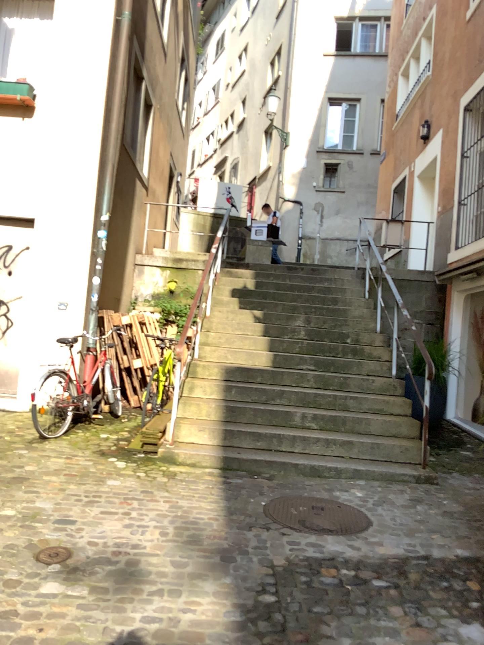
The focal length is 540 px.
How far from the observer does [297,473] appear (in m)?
4.47

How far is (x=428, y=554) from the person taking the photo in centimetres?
304

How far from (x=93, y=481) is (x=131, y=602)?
1612 millimetres

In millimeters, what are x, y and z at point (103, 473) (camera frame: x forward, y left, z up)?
(4027, 1051, -1152)

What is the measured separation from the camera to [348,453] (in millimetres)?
4805

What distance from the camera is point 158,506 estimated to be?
349 cm

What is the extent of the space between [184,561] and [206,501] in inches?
35.9

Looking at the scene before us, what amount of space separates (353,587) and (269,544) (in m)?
0.59

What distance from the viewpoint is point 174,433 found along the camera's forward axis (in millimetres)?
4801

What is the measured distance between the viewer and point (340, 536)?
3244 millimetres

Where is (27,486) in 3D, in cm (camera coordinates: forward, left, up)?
(365, 147, -113)

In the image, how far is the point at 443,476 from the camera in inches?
186

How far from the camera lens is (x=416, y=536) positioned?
3289 mm

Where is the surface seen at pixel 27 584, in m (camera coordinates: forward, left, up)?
(2.44, 0.98, -1.21)

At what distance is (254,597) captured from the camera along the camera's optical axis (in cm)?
248
